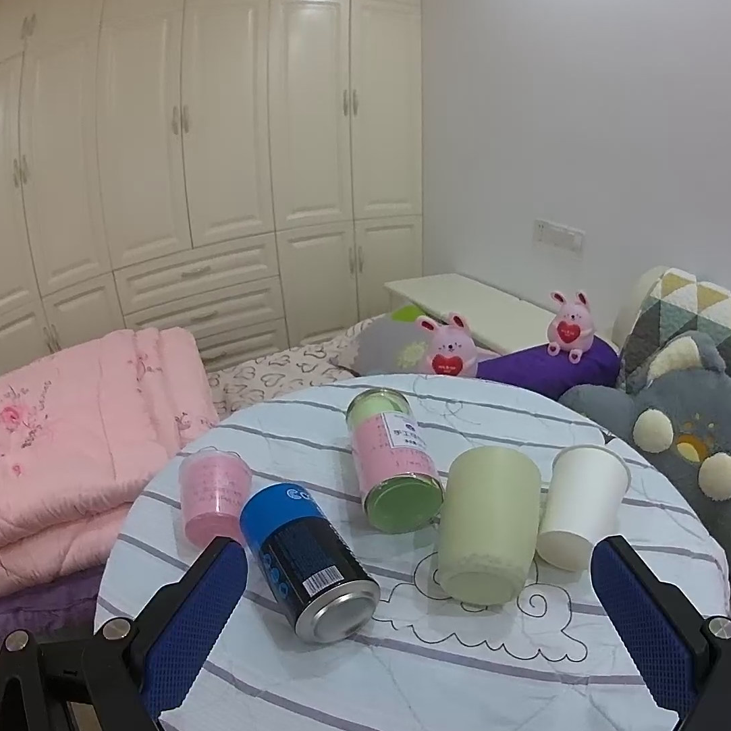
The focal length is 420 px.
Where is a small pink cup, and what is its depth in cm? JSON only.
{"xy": [217, 480], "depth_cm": 31.1}
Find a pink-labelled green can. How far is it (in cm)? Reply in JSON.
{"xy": [400, 489], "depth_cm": 31.4}
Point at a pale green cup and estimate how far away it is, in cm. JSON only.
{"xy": [491, 510], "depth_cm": 28.0}
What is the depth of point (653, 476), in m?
0.390
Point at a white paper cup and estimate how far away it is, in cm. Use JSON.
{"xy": [592, 476], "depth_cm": 30.6}
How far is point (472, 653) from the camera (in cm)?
24.7
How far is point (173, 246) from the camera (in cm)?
149.2
